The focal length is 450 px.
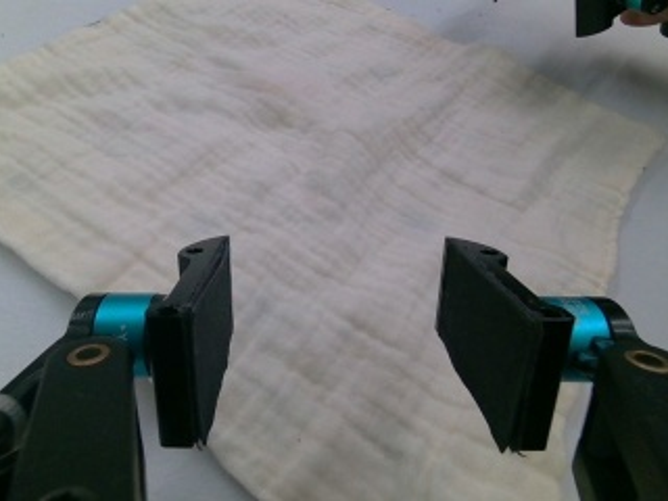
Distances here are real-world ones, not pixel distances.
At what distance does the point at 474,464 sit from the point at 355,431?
1.47 inches

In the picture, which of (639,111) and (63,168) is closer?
(63,168)

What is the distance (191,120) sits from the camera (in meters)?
0.219

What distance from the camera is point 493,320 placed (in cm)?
8.4

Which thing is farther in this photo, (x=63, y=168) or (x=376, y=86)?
(x=376, y=86)

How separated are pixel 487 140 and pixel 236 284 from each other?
0.568ft

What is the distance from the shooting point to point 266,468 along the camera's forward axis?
0.125 meters

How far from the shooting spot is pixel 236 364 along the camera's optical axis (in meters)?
0.143

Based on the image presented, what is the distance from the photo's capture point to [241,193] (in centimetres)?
19.3

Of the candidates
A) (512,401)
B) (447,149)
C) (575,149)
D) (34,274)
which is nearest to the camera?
(512,401)

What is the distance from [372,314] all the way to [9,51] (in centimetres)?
23.5

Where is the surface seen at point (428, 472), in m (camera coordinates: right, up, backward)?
(0.028, -0.065, -0.135)

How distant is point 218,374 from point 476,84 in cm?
27.8

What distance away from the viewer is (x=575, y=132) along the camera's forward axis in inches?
11.29

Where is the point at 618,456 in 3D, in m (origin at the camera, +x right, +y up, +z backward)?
(0.040, -0.029, -0.068)

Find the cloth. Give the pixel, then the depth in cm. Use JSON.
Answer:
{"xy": [309, 178], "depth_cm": 20.9}

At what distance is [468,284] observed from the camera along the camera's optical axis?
0.305 ft

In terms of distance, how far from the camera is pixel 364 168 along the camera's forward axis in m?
0.222
